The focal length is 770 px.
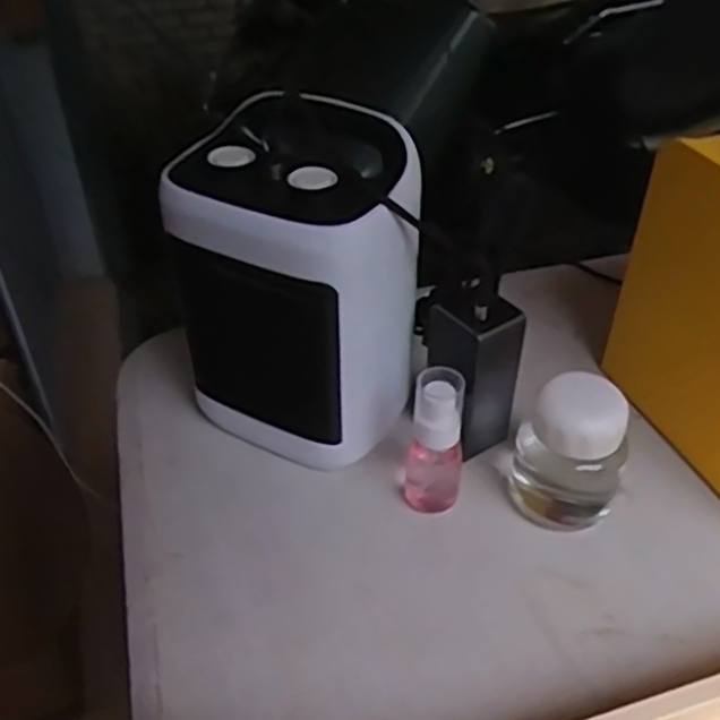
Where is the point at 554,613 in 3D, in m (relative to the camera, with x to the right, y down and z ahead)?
(0.129, 0.168, 0.511)

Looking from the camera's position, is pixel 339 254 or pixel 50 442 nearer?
pixel 339 254

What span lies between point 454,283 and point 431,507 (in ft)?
0.563

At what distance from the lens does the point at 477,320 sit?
0.534 m

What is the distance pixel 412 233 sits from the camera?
0.522 metres

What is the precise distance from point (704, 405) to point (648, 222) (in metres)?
0.150

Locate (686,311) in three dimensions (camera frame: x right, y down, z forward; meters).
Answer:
(0.255, -0.038, 0.601)

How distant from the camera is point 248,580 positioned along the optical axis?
536 millimetres

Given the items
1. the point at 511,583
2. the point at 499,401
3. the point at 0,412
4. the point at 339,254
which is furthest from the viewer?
the point at 0,412

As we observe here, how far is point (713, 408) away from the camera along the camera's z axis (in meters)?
0.596

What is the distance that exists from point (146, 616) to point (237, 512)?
0.106 m

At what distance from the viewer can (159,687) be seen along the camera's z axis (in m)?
0.463

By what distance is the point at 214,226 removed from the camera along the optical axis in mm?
506

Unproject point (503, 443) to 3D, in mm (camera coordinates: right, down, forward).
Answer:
(118, 68, 632)

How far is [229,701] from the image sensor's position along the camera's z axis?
46.4 centimetres

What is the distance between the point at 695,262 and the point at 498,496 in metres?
0.232

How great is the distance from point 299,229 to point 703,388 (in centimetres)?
34.7

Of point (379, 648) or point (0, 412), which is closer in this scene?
point (379, 648)

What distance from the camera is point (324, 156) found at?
515mm

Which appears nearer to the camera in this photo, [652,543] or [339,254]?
[339,254]

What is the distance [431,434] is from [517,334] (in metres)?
0.099

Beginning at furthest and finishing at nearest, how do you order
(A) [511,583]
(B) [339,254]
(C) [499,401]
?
(C) [499,401] > (A) [511,583] > (B) [339,254]

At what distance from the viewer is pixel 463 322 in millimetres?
535
